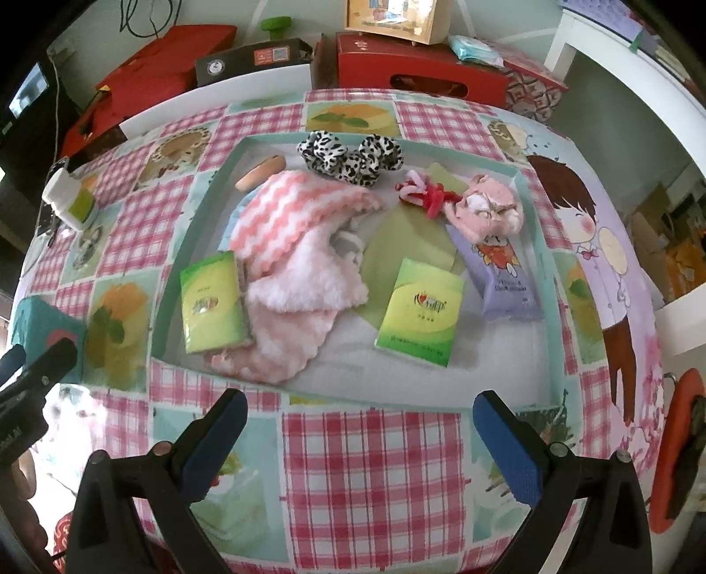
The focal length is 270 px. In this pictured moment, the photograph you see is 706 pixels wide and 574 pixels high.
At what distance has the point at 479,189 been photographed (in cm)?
18.7

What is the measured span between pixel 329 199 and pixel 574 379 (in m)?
0.244

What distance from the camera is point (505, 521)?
135mm

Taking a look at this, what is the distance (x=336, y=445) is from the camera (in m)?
0.161

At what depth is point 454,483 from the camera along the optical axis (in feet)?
0.494

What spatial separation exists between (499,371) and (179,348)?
0.241 m

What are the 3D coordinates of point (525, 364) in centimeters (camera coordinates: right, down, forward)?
(13.0, 4.1, 17.8)

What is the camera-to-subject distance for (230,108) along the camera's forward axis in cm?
28.6

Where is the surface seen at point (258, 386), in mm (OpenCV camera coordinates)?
(-63, 48, 160)

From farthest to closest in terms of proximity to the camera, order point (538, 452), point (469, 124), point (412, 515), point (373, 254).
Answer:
point (469, 124), point (373, 254), point (412, 515), point (538, 452)

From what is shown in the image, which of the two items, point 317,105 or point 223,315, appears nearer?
point 223,315

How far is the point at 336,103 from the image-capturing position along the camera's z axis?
0.284 m

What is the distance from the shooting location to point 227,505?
139 millimetres

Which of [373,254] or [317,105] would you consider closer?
[373,254]

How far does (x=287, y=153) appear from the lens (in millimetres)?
240

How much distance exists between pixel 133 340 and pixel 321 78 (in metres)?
0.498

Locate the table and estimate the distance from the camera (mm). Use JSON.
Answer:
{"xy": [375, 463], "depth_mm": 157}
